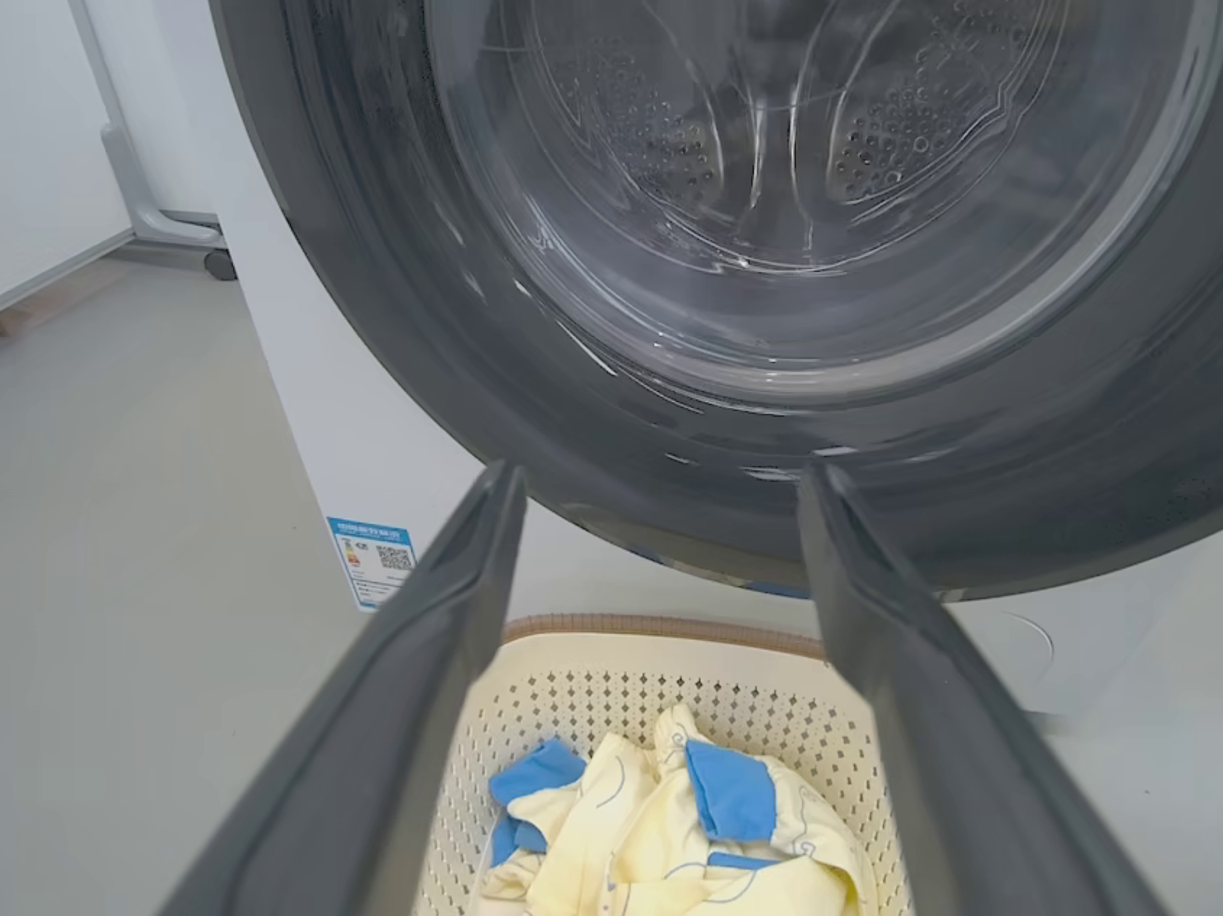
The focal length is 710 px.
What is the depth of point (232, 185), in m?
0.372
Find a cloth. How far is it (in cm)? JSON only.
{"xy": [691, 831], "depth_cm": 40.7}
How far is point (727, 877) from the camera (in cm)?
38.4
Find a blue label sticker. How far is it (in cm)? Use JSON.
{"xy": [375, 549], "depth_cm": 52.9}
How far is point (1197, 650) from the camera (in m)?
0.598
